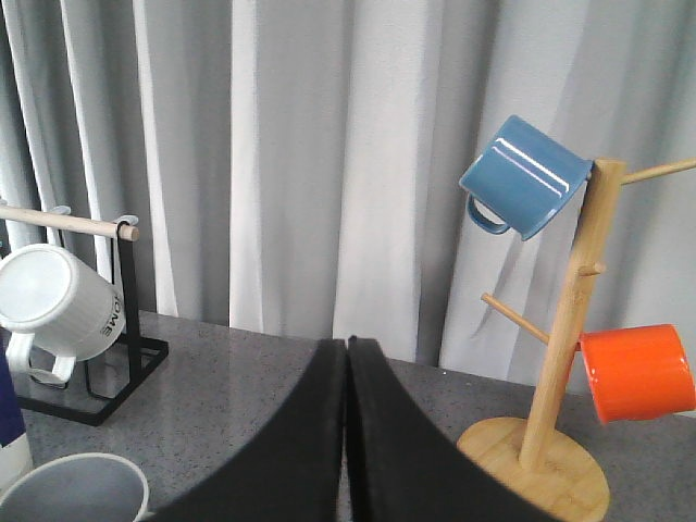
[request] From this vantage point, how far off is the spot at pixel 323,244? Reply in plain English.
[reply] The depth is 64.2 centimetres.
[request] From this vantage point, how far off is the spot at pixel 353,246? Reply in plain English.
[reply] The depth is 61.2 centimetres.
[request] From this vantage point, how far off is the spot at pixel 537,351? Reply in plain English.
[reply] The depth is 59.9 centimetres.
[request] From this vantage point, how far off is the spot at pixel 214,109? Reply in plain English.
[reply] The depth is 62.5 centimetres.
